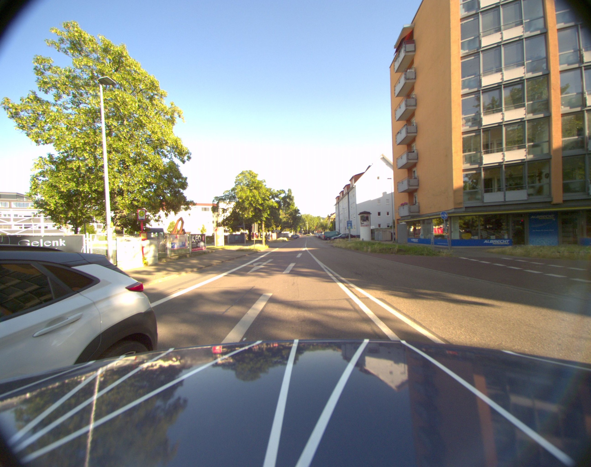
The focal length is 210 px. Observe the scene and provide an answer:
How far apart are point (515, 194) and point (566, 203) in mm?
2720

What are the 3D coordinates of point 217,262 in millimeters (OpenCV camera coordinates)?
(-5072, 1728, 13354)

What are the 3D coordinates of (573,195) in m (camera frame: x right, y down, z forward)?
(17.63, -2.60, 13.22)

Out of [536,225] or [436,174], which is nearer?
[536,225]

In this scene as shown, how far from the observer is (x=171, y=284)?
8048 millimetres

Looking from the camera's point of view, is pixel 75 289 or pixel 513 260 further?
pixel 513 260

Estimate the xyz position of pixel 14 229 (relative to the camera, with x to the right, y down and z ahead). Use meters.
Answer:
(-85.75, -2.08, 63.06)

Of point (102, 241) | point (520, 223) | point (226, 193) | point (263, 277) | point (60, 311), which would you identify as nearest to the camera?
point (60, 311)

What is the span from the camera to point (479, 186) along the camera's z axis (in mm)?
16174

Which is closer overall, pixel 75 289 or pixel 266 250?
pixel 75 289

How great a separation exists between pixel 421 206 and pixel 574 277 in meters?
14.9

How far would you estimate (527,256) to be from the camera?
11.4 metres

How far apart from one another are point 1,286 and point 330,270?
29.2 ft

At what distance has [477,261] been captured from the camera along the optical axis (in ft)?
35.7

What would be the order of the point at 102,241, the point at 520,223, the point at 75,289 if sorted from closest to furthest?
the point at 75,289 → the point at 102,241 → the point at 520,223

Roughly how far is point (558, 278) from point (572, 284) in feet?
2.75

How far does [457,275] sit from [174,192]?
16532mm

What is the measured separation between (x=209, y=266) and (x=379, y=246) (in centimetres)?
1323

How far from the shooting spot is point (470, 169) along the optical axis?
1517cm

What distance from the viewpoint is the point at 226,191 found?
139 ft

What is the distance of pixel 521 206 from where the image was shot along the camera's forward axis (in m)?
14.3

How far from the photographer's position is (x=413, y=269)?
31.5 ft

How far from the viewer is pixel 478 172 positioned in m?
15.1
